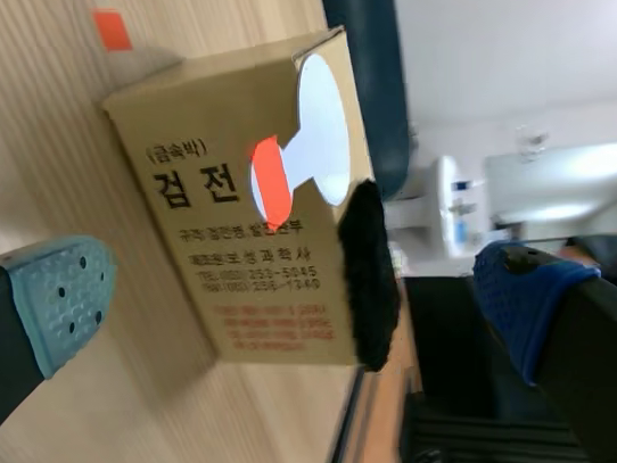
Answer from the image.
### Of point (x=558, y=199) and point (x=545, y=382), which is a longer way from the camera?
point (x=558, y=199)

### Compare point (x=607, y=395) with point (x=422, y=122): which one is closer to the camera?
point (x=607, y=395)

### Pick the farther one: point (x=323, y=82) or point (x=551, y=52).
point (x=551, y=52)

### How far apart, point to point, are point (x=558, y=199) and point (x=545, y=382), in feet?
10.0

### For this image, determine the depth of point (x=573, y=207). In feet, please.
8.9

